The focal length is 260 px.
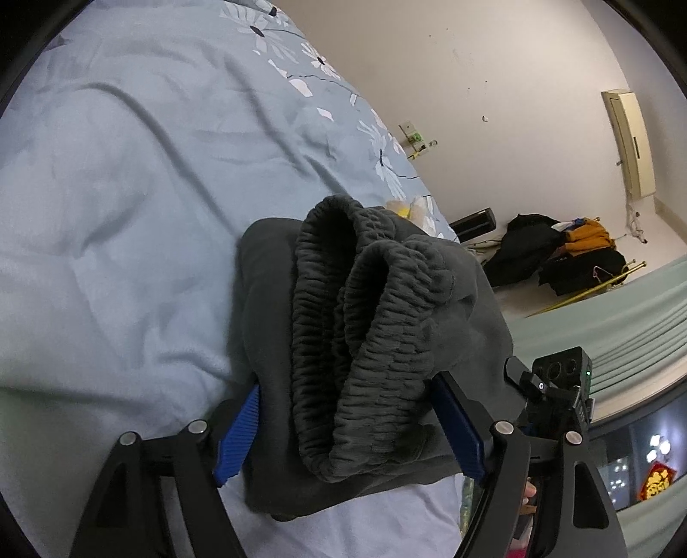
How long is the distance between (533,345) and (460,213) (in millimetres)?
1010

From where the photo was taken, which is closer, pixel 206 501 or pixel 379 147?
pixel 206 501

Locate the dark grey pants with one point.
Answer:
(356, 343)

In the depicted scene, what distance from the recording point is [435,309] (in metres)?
0.100

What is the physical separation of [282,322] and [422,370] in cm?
6.3

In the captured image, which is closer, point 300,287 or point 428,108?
point 300,287

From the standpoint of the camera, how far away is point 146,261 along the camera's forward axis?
0.091m

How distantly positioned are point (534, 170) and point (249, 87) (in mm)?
1882

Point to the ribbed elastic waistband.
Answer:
(343, 326)

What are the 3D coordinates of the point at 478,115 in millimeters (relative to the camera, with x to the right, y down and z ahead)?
(822, -1150, 1193)

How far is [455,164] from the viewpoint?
1.459m

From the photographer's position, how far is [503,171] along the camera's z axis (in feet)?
4.492

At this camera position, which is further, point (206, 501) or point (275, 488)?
point (275, 488)

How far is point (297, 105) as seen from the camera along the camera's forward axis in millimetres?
184

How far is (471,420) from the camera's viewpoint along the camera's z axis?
2.81 inches

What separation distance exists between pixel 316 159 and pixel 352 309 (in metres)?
0.168

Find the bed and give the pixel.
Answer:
(107, 214)

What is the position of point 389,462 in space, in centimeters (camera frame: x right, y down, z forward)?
(1.8, 6.7, 9.4)

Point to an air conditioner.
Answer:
(629,142)

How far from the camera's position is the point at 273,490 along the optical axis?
91mm

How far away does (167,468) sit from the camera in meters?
0.053
